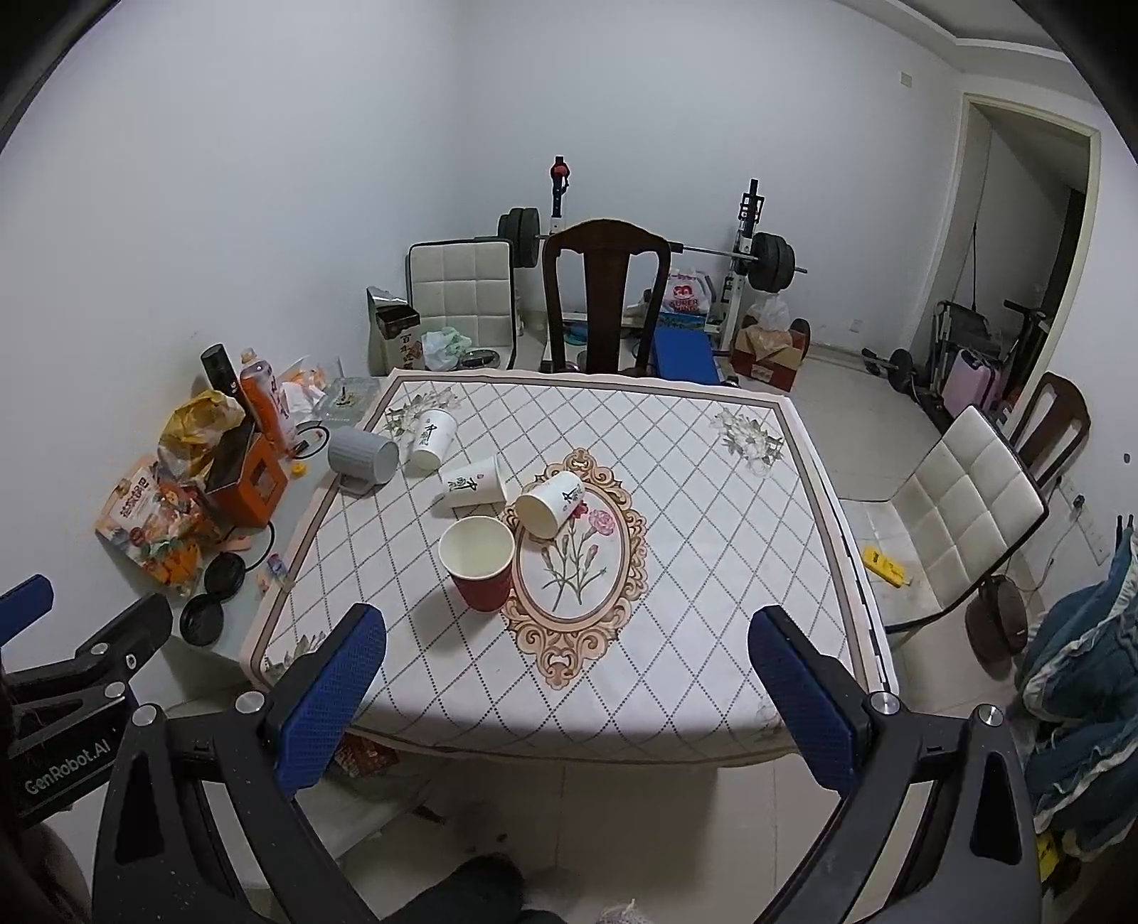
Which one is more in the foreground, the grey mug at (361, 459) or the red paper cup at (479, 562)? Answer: red paper cup
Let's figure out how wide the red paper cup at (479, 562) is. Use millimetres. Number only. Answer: 81
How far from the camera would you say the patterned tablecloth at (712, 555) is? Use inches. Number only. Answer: 24.6
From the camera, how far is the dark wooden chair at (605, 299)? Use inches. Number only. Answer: 55.3
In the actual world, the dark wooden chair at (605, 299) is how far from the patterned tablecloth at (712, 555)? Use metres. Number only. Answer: 1.075
